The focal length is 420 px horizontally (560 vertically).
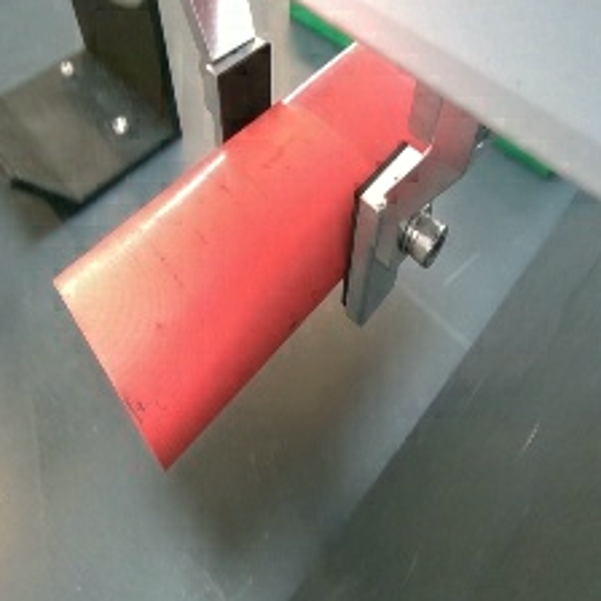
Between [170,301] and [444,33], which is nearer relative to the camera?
[444,33]

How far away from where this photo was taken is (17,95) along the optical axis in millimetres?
295

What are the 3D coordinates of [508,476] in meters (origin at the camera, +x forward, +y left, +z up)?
(0.134, -0.066, -0.042)

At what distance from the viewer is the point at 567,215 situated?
24.0cm

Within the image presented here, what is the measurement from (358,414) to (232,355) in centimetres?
9.4

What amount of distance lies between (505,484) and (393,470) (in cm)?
4.5

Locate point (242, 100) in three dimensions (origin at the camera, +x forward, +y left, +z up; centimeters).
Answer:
(15.1, 2.1, 5.4)

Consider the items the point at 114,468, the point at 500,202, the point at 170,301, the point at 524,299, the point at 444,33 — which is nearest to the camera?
the point at 444,33

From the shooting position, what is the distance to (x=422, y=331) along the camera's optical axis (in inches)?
8.44

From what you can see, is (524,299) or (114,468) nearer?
(114,468)

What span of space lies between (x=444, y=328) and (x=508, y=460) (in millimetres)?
81

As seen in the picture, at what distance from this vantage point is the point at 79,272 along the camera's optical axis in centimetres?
11.3

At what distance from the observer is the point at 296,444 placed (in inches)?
7.31

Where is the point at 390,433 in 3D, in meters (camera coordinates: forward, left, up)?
(0.189, -0.040, -0.045)

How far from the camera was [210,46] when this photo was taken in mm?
139

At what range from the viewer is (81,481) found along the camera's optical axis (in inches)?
6.92

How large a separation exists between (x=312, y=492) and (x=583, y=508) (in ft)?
0.316

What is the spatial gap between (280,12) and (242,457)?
303 mm

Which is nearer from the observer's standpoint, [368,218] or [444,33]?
[444,33]

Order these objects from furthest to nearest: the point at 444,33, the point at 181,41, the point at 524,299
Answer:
1. the point at 181,41
2. the point at 524,299
3. the point at 444,33

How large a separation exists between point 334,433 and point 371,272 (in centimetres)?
8.1

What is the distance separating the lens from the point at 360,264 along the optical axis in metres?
0.126

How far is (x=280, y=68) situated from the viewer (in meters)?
0.325
